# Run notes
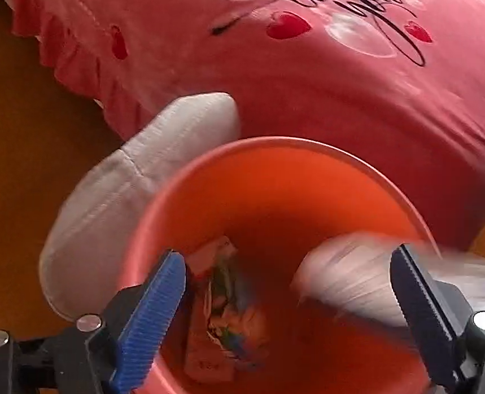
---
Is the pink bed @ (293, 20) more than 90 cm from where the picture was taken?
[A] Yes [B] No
B
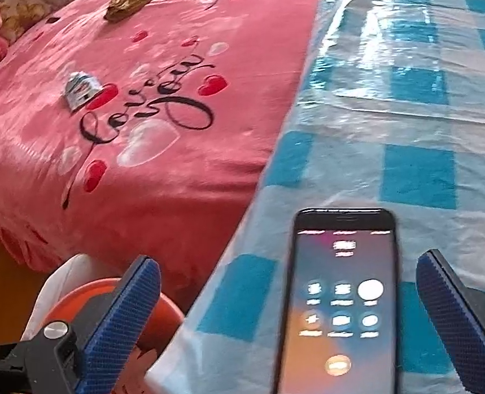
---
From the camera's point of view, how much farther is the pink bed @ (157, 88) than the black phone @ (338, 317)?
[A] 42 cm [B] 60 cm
A
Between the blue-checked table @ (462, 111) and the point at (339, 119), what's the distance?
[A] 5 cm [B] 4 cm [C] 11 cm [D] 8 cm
C
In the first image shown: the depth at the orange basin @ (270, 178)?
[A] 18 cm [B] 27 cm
B
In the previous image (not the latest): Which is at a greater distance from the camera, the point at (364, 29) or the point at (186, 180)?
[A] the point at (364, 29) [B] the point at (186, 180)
A
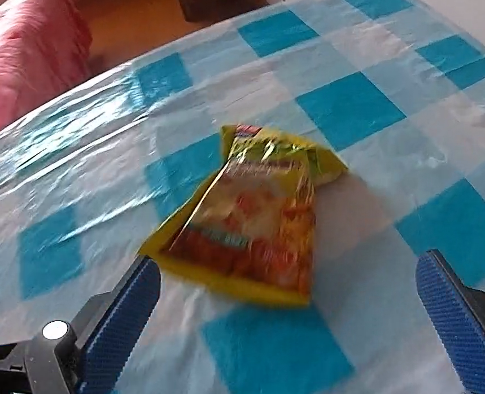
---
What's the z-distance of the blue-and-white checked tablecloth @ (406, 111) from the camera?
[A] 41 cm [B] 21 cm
B
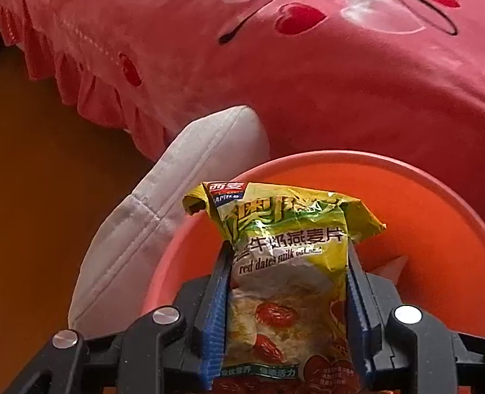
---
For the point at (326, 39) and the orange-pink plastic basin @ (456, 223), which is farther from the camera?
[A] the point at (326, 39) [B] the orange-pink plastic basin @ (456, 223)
A
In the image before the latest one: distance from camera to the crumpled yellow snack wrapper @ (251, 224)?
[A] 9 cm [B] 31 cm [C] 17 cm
C
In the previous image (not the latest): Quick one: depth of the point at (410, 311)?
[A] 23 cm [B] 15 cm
B
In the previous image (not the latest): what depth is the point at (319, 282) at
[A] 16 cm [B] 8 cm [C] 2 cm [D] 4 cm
A
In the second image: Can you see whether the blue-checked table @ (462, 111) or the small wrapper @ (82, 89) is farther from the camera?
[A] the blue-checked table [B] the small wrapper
B
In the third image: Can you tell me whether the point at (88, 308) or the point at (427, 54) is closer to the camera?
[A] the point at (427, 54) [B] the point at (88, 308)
B
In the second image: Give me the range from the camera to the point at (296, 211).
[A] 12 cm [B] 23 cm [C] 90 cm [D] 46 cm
B
